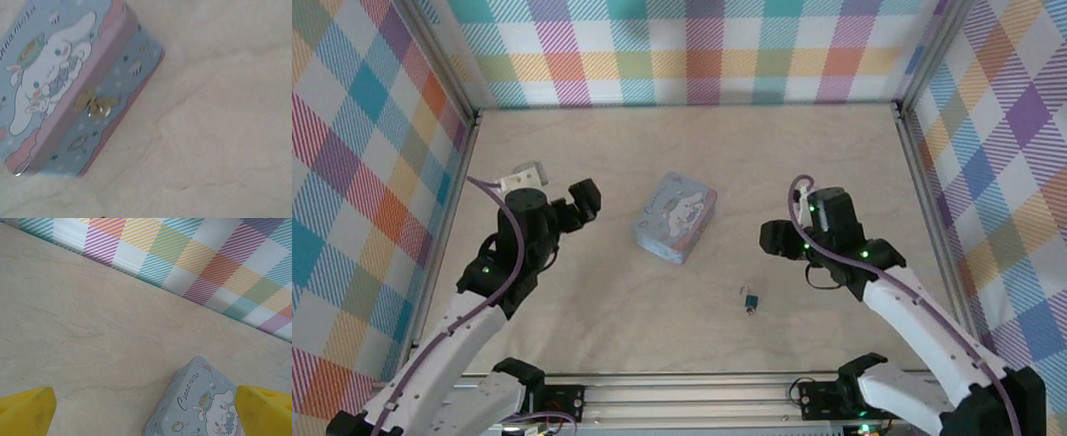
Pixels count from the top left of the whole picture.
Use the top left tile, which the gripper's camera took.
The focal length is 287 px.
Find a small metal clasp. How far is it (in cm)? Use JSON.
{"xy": [95, 105], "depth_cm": 25.6}
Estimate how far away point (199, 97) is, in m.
0.272
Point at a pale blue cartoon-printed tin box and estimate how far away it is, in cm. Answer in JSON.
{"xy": [60, 75], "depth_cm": 24.4}
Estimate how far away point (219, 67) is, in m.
0.271
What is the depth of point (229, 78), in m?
0.265
